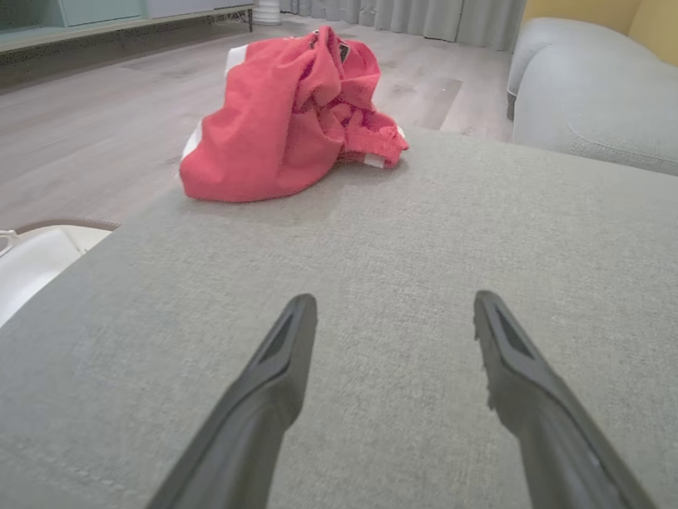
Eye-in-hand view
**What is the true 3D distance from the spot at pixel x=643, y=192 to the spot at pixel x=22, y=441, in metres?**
around 0.489 metres

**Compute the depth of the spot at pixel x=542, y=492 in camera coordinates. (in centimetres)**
around 6.1 centimetres

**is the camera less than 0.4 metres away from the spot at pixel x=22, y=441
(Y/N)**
Y

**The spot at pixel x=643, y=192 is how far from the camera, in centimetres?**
around 35.6 centimetres

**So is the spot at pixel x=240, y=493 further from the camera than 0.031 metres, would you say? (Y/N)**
Y

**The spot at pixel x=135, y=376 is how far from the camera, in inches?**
around 8.4 inches

